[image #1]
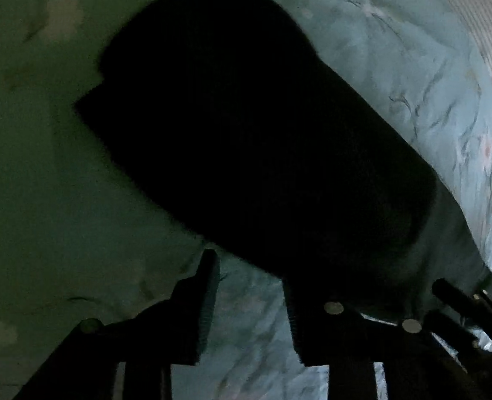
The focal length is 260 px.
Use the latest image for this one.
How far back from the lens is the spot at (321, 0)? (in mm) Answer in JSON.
{"result_mm": 185}
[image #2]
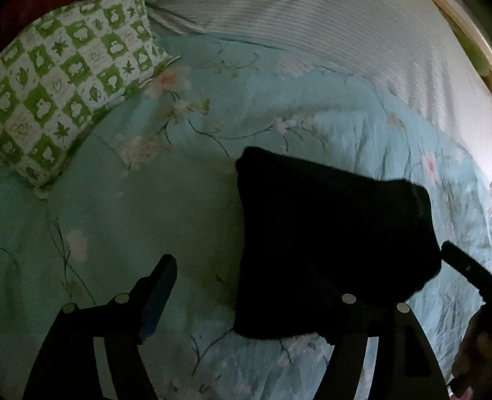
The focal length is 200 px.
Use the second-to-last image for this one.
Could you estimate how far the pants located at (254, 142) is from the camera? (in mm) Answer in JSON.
{"result_mm": 137}
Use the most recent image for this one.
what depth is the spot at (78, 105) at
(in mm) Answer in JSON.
{"result_mm": 185}
